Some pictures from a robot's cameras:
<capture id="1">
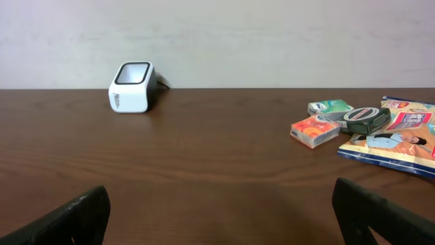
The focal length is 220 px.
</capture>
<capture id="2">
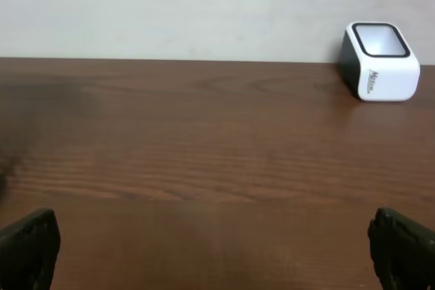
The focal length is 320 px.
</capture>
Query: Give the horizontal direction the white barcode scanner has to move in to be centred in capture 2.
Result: Left
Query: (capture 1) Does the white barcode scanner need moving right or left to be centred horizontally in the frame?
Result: Right
